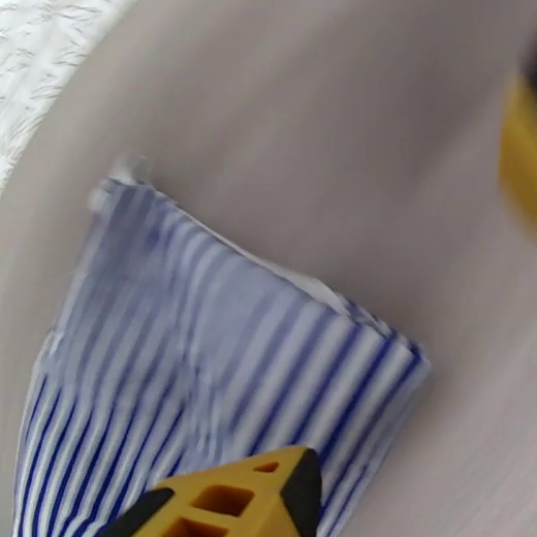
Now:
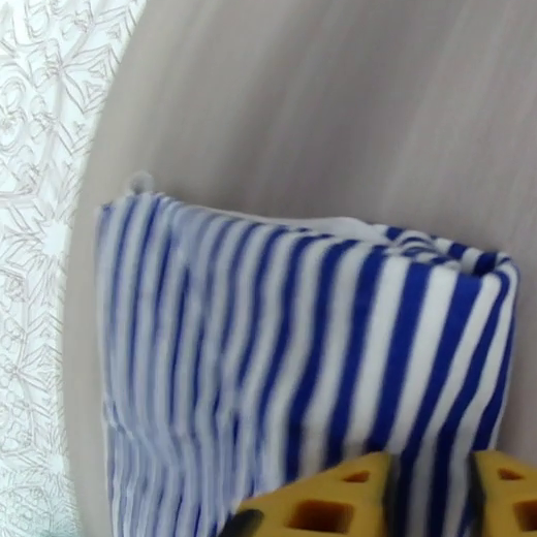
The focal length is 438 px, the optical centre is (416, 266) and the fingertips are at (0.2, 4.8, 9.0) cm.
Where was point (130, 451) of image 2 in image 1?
[58, 405]
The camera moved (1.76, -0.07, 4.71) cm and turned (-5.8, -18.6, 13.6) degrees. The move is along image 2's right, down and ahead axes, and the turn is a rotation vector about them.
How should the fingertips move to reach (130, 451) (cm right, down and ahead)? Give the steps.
Same point in image 1: (58, 405)
Lens distortion: too large to triangulate
Estimated depth ≈ 12.3 cm
Right of the camera ≈ -10.8 cm
Down from the camera ≈ 7.0 cm
Offset = (right, down, depth) − fingertips = (-10.8, 7.0, 12.3) − (0.2, 4.8, 9.0) = (-11.0, 2.2, 3.3) cm
Between the fingers? no
